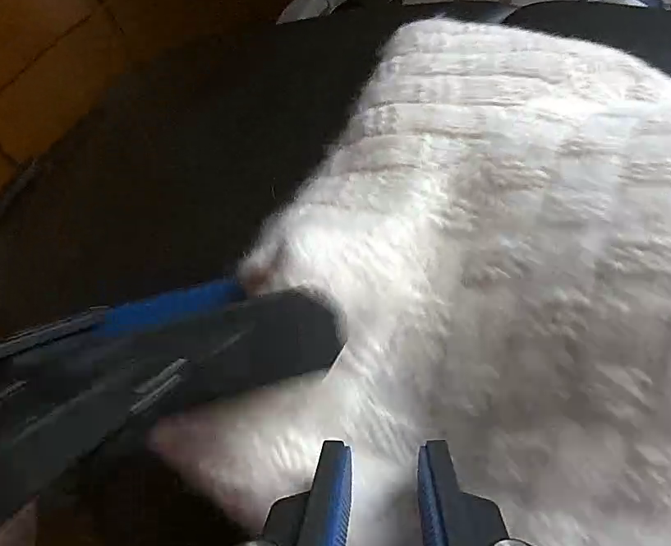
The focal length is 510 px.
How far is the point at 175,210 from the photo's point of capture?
42.5cm

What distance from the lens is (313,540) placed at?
7.8cm

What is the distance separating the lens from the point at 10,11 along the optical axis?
0.875 meters

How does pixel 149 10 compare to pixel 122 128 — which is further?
pixel 149 10

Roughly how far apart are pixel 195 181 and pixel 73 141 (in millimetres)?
528

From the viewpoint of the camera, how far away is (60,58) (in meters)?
1.005

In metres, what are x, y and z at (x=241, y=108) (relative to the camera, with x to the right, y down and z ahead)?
(-0.101, -0.174, 0.512)

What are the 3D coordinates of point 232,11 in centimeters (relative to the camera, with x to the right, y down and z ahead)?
(-30.2, -74.3, 128.8)

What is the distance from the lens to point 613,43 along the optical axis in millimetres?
329

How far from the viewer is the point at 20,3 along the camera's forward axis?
0.888 metres

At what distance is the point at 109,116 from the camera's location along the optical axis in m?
0.788

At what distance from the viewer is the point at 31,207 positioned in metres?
0.680

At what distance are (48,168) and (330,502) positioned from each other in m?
0.888

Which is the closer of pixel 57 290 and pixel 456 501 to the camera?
pixel 456 501

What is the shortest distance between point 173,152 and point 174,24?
89.2 cm

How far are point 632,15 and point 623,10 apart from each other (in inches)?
0.55

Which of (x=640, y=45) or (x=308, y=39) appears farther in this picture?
(x=308, y=39)

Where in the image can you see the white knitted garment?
(641, 280)
